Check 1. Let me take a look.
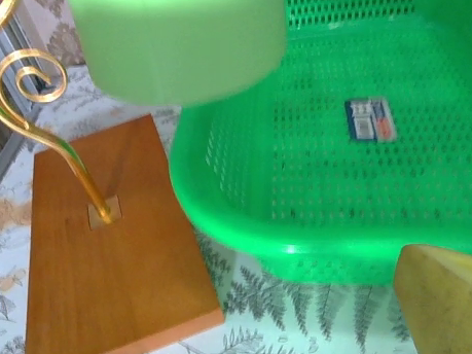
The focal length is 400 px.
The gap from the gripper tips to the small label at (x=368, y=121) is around 0.291 m.
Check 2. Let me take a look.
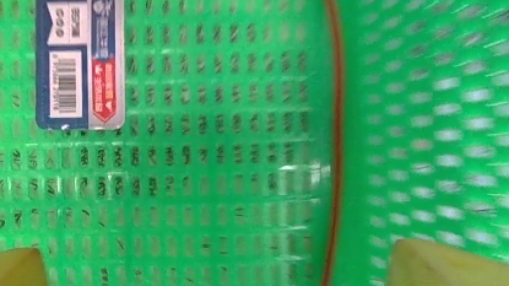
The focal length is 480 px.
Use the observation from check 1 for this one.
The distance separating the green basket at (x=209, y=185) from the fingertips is 0.124 m.
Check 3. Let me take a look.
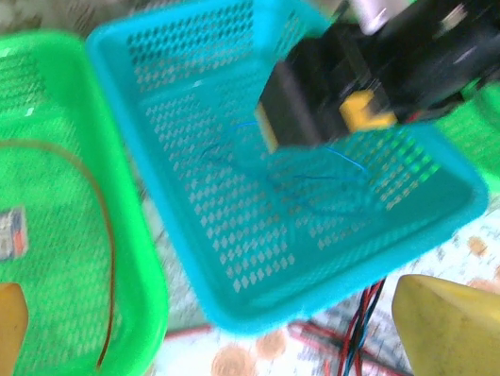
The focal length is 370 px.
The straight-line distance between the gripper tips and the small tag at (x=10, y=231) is 0.354 m.
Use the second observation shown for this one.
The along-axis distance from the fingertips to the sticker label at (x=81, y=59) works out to 0.104 m.
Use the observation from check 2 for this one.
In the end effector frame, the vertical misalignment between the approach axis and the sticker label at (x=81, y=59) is 0.002 m up.
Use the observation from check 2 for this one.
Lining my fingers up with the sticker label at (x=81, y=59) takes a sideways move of 0.051 m left.
